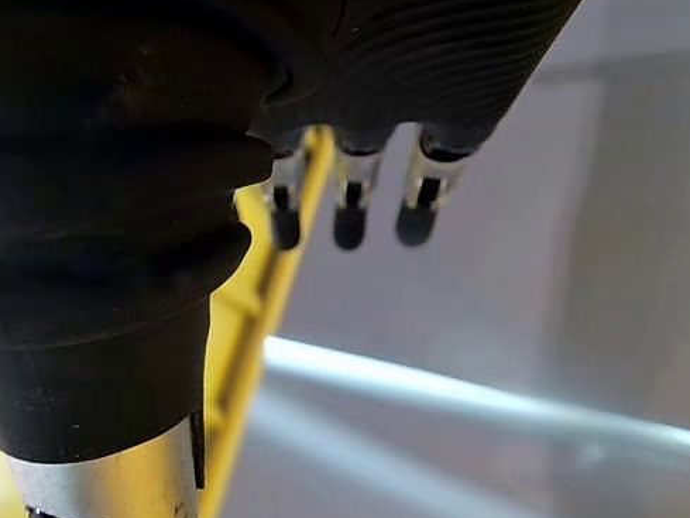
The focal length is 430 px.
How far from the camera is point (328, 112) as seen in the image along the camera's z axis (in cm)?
9.5

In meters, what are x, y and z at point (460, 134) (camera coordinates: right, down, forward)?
(0.027, -0.029, 0.110)

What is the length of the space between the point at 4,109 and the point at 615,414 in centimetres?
92.9

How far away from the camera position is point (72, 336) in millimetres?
52

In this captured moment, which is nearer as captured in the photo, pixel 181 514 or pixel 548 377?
pixel 181 514

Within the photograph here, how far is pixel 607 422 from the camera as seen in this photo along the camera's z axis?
0.77m

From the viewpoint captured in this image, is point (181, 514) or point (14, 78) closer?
point (14, 78)

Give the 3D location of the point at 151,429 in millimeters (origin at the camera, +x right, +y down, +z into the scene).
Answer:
(-33, 29, 68)

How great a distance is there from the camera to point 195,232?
0.207 ft

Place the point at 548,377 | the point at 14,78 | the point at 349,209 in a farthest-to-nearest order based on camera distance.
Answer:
the point at 548,377 > the point at 349,209 > the point at 14,78

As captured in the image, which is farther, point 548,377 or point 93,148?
point 548,377

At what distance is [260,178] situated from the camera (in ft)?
0.24

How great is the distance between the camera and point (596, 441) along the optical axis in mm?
771

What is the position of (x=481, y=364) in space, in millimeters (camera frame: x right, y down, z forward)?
(274, 217, 891)

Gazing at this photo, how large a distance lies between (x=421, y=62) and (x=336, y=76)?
0.049 feet

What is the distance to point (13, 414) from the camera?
0.06 m

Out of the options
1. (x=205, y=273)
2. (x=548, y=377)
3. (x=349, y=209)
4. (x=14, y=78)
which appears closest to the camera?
(x=14, y=78)

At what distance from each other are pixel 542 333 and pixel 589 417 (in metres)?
0.16

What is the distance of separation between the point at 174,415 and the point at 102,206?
40 mm

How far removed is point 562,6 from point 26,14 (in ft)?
0.25

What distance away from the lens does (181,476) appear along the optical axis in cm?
7.6

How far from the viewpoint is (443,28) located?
2.89 inches

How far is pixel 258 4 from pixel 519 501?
920 millimetres
